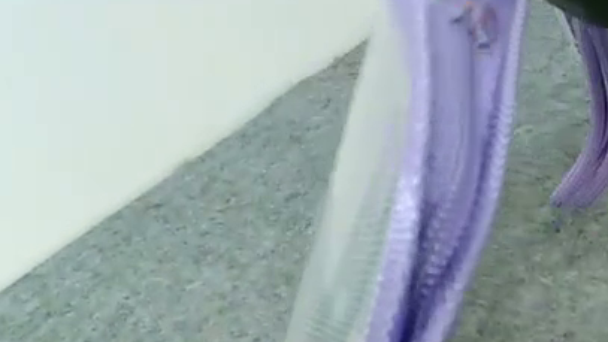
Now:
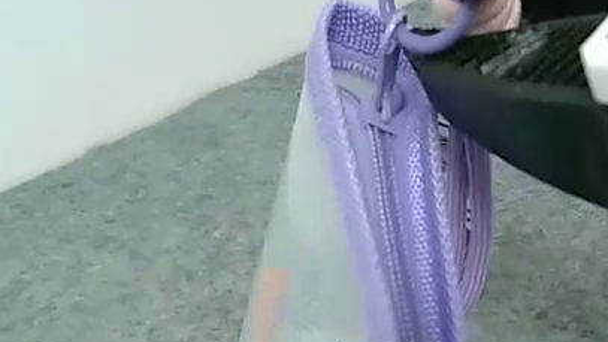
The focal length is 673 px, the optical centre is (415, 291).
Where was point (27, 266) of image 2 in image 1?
[131, 290]
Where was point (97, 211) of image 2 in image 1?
[192, 226]
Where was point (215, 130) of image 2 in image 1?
[298, 126]
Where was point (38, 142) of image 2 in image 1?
[128, 166]
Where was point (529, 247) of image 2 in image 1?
out of view
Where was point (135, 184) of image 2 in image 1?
[225, 193]
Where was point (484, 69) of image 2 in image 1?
moved
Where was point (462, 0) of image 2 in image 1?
moved
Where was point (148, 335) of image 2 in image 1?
out of view
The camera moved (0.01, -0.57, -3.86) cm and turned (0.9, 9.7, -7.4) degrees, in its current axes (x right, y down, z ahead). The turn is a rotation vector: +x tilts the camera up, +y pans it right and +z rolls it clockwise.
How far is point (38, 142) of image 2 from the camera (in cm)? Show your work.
In image 1: (128, 166)
Lens distortion: small
Corrected for the turn = (128, 166) rotated by (-0.9, -9.7, 7.4) degrees = (3, 119)
Parallax in x = 3 - 38 = -35 px
Pixels from centre = 3 - 415 = -412 px
Depth = (focal length × move right - pixels from centre × move ahead) / parallax = (673 × 0.01 - (-412) × (-3.86)) / (-35) = (6.73 - 1590.32) / (-35) = -1583.59 / (-35) = 45.2 cm
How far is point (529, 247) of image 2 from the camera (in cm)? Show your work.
In image 1: out of view, so can't triangulate
Depth ≈ 41.0 cm
